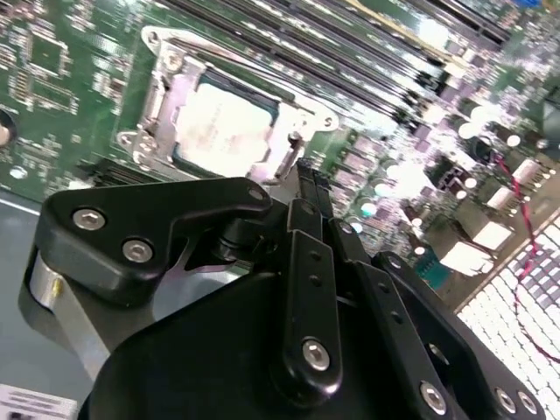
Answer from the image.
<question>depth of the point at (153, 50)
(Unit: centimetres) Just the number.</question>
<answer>16.4</answer>
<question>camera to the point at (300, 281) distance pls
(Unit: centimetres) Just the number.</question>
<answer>7.9</answer>
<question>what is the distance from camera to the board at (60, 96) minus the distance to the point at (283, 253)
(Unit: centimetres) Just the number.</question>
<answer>8.4</answer>
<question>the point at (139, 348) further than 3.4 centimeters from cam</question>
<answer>Yep</answer>
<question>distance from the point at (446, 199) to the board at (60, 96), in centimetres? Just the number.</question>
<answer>22.0</answer>
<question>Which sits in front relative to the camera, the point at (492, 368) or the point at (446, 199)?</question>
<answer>point at (492, 368)</answer>
